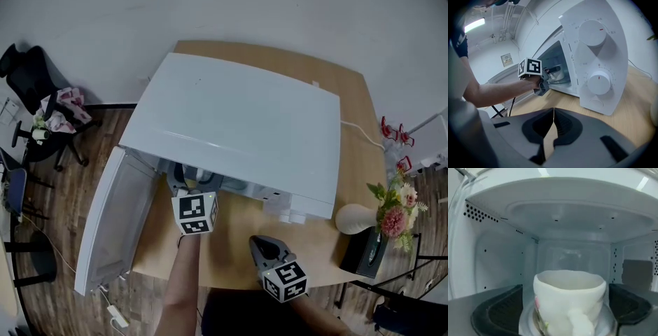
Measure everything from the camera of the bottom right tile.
<question>Quick one: the spot at pixel <532, 175> nearer the lens than the spot at pixel <503, 248>? Answer yes or no.</question>
<answer>Yes</answer>
<question>Measure the spot at pixel <636, 240> to the spot at pixel <610, 254>, straight line. Use cm. Leave out the unit.</question>
<answer>13.0</answer>
<question>Could you estimate how much farther the spot at pixel <525, 230> is from the camera than the spot at pixel <506, 238>? Use cm. Leave out the unit.</question>
<answer>3.9</answer>
<question>Which has the lower depth value, the spot at pixel <507, 207> or the spot at pixel <610, 254>?</question>
<answer>spot at pixel <507, 207></answer>
<question>Camera-to-spot at pixel <636, 240> range? Use cm. Leave out the unit.</question>
<answer>13.0</answer>
